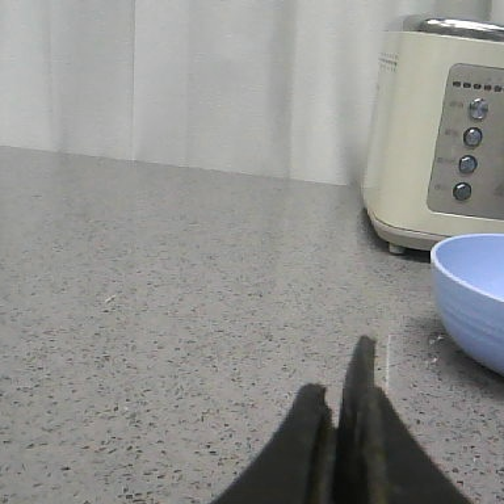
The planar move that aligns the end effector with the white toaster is 0.10 m to the right and 0.04 m up.
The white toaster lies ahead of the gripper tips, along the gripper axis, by 0.39 m.
